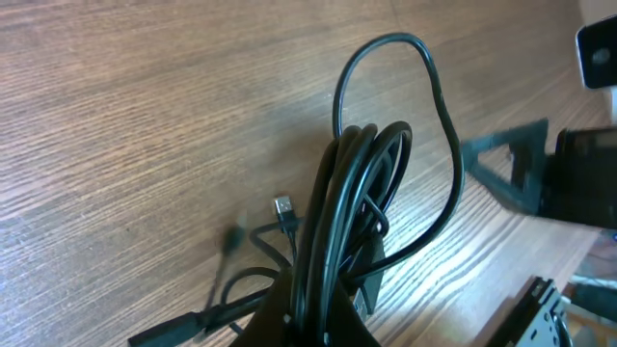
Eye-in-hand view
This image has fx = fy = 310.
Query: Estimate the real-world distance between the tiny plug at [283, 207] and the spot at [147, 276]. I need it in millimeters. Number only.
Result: 108
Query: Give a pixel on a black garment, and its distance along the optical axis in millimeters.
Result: Not in the image
